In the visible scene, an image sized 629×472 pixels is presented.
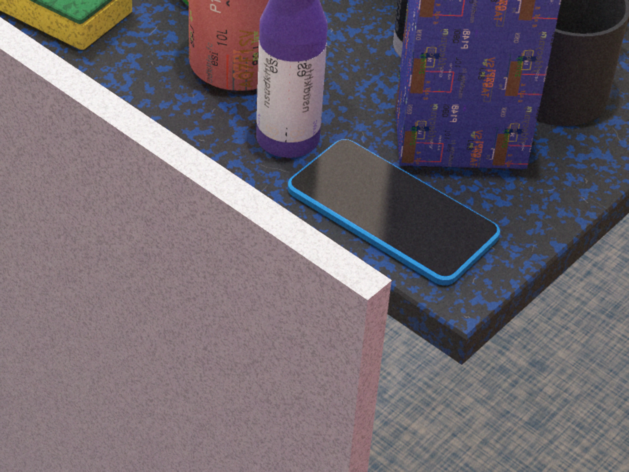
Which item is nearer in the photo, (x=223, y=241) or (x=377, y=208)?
(x=223, y=241)

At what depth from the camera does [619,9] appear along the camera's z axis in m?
1.146

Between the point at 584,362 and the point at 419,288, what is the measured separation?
122.7cm

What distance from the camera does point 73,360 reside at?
3.731ft

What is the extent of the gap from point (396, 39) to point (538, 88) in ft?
0.562

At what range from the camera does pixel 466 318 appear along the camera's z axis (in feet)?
3.362

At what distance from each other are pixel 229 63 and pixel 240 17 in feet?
0.144

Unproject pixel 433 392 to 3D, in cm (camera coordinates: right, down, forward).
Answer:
(16.7, 21.8, 216.7)

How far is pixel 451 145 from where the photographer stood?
1.111 meters

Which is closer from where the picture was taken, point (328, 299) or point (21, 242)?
point (328, 299)

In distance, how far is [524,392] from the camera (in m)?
2.175

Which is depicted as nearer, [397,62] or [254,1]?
[254,1]

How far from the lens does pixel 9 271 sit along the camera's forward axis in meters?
1.132

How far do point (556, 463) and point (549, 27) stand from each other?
3.802 ft

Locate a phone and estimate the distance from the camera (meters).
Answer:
(395, 211), 1.080 meters

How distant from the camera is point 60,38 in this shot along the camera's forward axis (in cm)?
120.1

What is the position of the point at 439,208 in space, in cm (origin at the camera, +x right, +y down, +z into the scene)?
(8.7, -1.9, 108.4)

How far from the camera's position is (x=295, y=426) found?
0.961m
